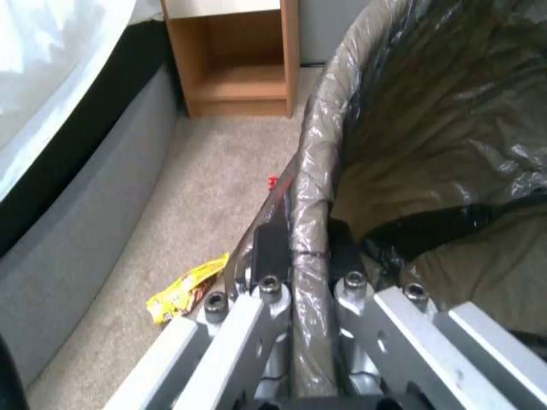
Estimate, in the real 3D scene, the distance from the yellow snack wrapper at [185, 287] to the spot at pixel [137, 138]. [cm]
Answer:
About 35.0 cm
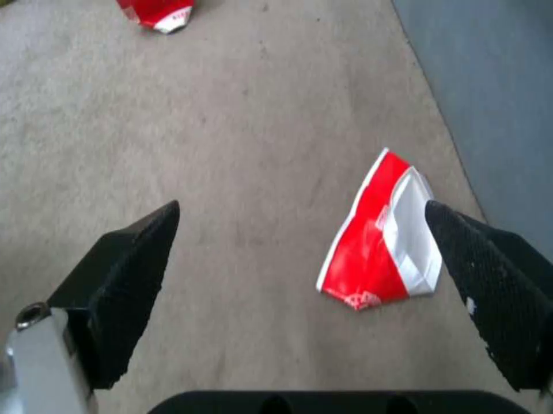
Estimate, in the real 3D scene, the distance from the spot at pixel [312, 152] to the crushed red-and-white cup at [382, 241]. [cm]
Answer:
About 12.5 cm
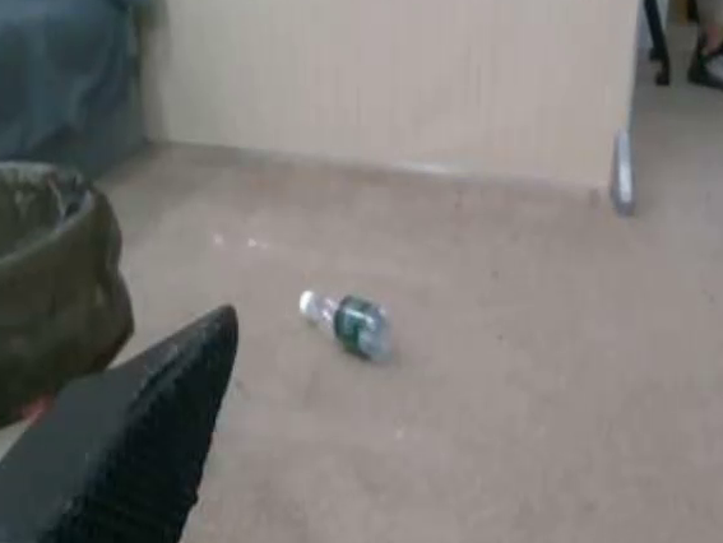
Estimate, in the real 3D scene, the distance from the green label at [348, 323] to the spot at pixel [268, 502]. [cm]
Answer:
About 27.6 cm
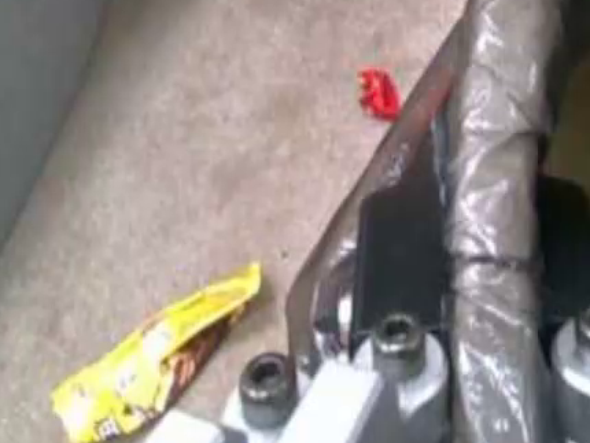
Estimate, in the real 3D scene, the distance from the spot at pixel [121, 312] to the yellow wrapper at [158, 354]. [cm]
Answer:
About 7.1 cm
